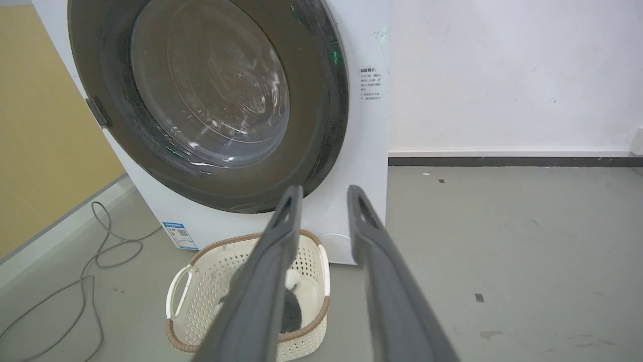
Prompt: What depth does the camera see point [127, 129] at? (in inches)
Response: Roughly 18.7 inches from the viewpoint.

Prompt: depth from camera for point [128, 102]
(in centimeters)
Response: 45.8 centimeters, roughly.

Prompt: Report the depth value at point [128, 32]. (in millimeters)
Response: It's about 392 millimeters away.

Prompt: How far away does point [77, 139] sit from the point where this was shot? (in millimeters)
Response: Point [77, 139] sits about 915 millimeters away.

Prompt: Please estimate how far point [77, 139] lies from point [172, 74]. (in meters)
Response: Around 0.802 meters.

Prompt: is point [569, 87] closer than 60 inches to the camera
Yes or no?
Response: yes

